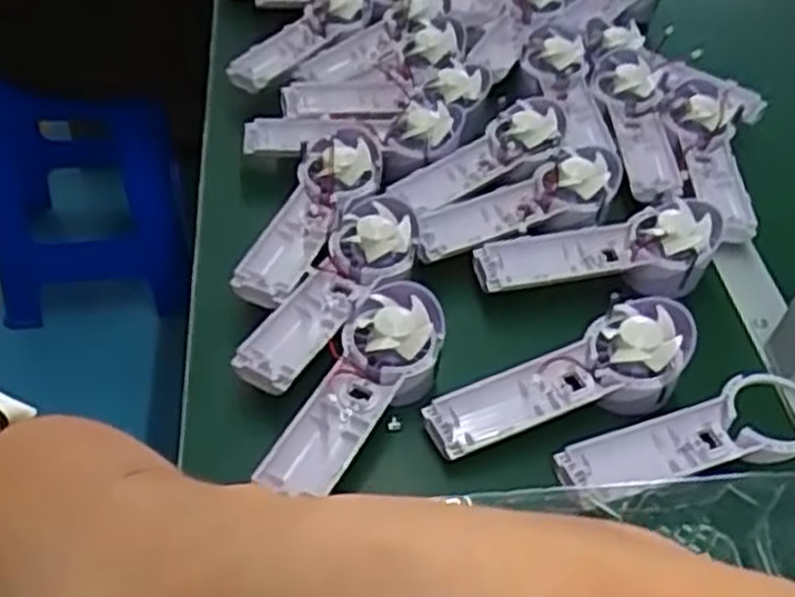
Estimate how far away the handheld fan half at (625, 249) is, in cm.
60.4
